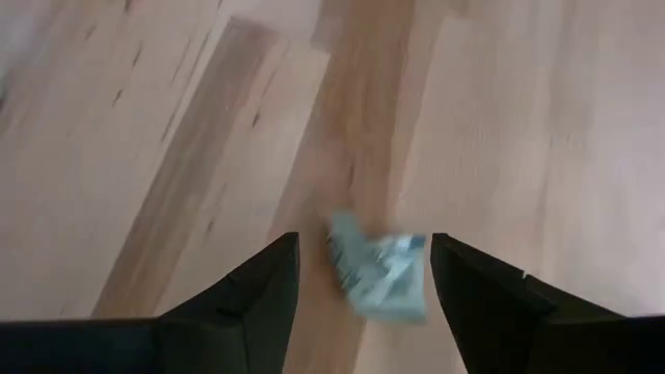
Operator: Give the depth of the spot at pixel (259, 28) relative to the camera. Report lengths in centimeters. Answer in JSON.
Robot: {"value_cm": 14.3}
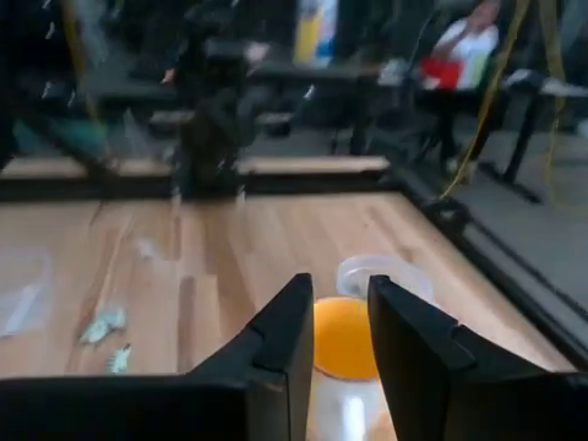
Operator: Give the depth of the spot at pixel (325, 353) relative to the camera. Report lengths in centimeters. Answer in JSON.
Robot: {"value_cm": 29.7}
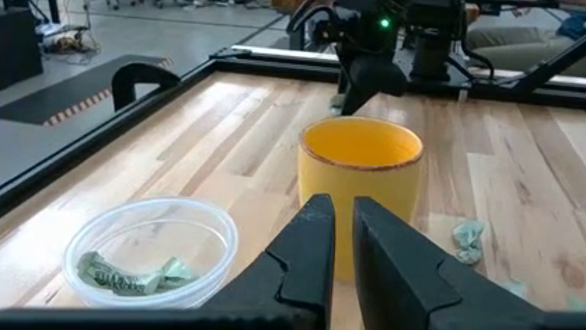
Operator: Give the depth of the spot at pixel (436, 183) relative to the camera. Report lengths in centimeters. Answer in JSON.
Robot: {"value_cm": 46.8}
